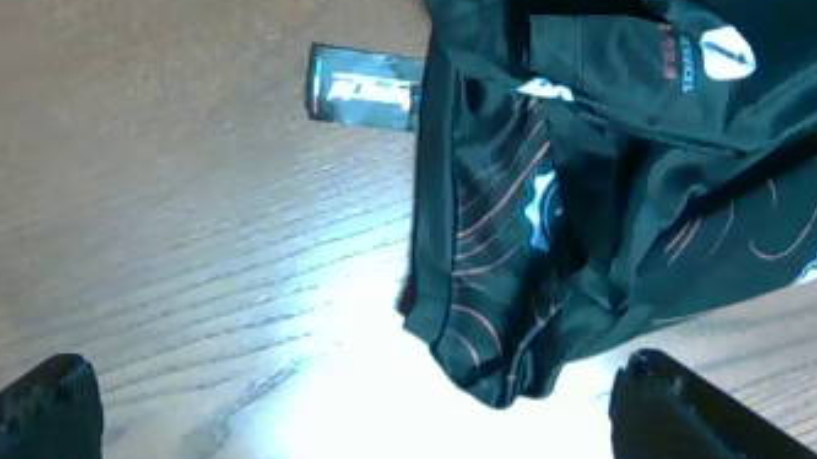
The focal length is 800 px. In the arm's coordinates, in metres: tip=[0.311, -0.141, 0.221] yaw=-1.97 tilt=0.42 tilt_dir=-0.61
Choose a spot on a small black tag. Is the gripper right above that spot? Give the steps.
Small black tag: pixel (364, 84)
Going straight down, the gripper lands at: (303, 170)
Gap right in the picture: about 0.025 m
Gap up in the picture: about 0.034 m
Picture right, in the arm's axes = (cos(yaw), sin(yaw)) = (cos(-1.97), sin(-1.97)) = (-0.389, -0.921)
Picture up, in the arm's axes = (-sin(yaw), cos(yaw)) = (0.921, -0.389)
Move = gap right * picture right + gap up * picture up = 0.025 * (-0.389, -0.921) + 0.034 * (0.921, -0.389) = (0.022, -0.036) m
New position = tip + move = (0.311, -0.141) + (0.022, -0.036) = (0.333, -0.177) m
Length of the move = sqrt(0.022^2 + (-0.036)^2) = 0.042 m
Lined up (within 0.02 m)? 0.042 >= 0.02, so no
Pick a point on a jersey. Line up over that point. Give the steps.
Jersey: pixel (722, 38)
Going straight down, the gripper lands at: (303, 170)
Gap right in the picture: about 0.157 m
Gap up in the picture: about 0.054 m
Picture right, in the arm's axes = (cos(yaw), sin(yaw)) = (cos(-1.97), sin(-1.97)) = (-0.389, -0.921)
Picture up, in the arm's axes = (-sin(yaw), cos(yaw)) = (0.921, -0.389)
Move = gap right * picture right + gap up * picture up = 0.157 * (-0.389, -0.921) + 0.054 * (0.921, -0.389) = (-0.011, -0.166) m
New position = tip + move = (0.311, -0.141) + (-0.011, -0.166) = (0.300, -0.307) m
Length of the move = sqrt((-0.011)^2 + (-0.166)^2) = 0.166 m
Lined up already (within 0.02 m)? 0.166 >= 0.02, so no
